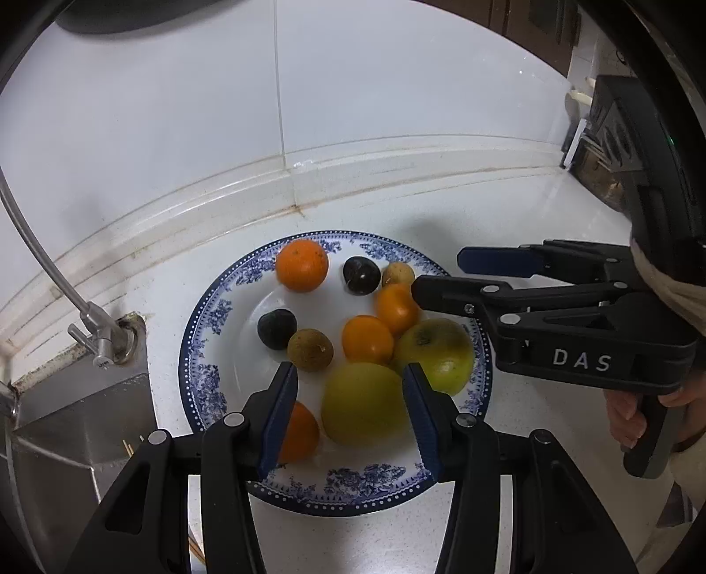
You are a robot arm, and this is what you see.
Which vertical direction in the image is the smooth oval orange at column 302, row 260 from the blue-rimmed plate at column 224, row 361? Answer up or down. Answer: Up.
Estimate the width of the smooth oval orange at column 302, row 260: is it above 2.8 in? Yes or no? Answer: No.
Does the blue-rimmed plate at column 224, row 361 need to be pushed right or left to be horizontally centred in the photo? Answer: Right.
